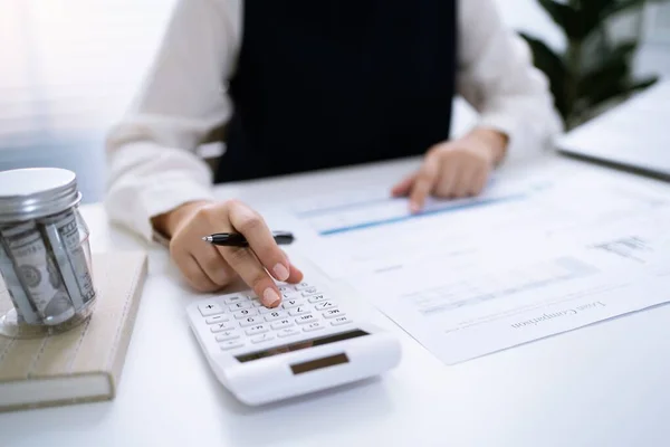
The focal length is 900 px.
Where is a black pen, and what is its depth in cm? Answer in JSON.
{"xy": [242, 239], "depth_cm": 71.1}
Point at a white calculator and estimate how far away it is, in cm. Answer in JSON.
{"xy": [287, 343], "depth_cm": 61.4}
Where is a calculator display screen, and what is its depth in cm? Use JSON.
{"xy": [300, 345], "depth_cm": 61.1}
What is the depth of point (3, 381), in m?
0.578
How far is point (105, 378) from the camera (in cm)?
59.1
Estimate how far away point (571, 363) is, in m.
0.622
